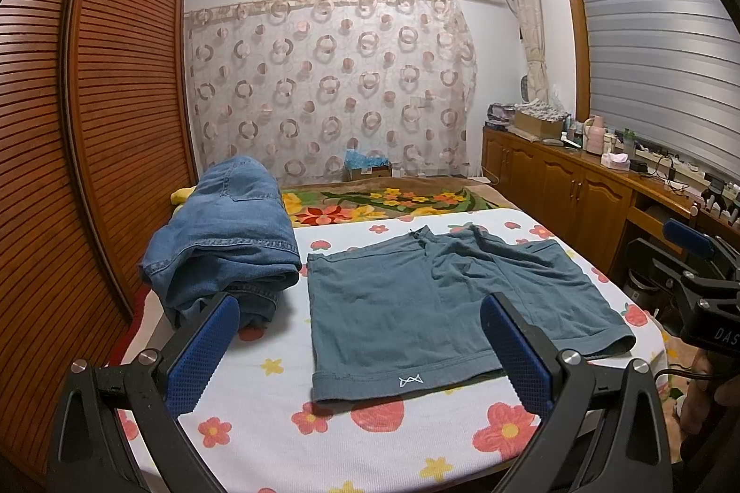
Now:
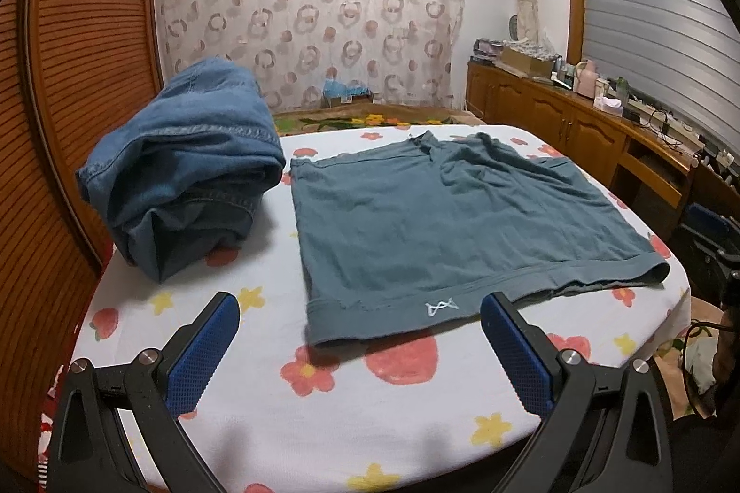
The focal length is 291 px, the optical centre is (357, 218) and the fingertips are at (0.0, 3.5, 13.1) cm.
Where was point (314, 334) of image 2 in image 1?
[316, 394]
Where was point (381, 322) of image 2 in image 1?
[364, 389]
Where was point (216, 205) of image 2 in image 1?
[248, 296]
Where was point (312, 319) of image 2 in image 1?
[315, 384]
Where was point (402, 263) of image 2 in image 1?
[386, 347]
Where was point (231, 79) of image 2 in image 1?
[258, 189]
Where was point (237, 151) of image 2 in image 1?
[265, 261]
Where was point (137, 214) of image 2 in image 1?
[188, 300]
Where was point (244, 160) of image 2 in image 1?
[270, 268]
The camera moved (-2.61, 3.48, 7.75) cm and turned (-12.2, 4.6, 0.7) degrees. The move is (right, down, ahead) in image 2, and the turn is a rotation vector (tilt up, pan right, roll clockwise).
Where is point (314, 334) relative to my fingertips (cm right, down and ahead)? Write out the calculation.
Match in image 1: (316, 394)
Lens distortion: too large to triangulate
Depth by eye ≈ 16.0 cm
Right of the camera ≈ -2.5 cm
Down from the camera ≈ 6.8 cm
Offset = (right, down, depth) − fingertips = (-2.5, 6.8, 16.0) − (0.0, 3.5, 13.1) = (-2.5, 3.3, 2.9) cm
Between the fingers? no
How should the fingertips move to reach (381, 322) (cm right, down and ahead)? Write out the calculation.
Match in image 1: (364, 389)
Lens distortion: large, but it has little effect on this depth
Without the rotation = (364, 389) rotated by (12.2, -4.6, -0.7) degrees = (343, 314)
Shift in x = 343 − 381 = -38 px
Pixels from centre = 343 − 357 = -14 px
Depth = (focal length × move right − pixels from centre × move ahead) / shift = (291 × (-2.61) − (-14) × 7.75) / (-38) = (-759.51 − (-108.5)) / (-38) = -651.01 / (-38) = 17.1 cm
Right of the camera ≈ 1.5 cm
Down from the camera ≈ 6.5 cm
Offset = (right, down, depth) − fingertips = (1.5, 6.5, 17.1) − (0.0, 3.5, 13.1) = (1.5, 3.0, 4.0) cm
Between the fingers? no
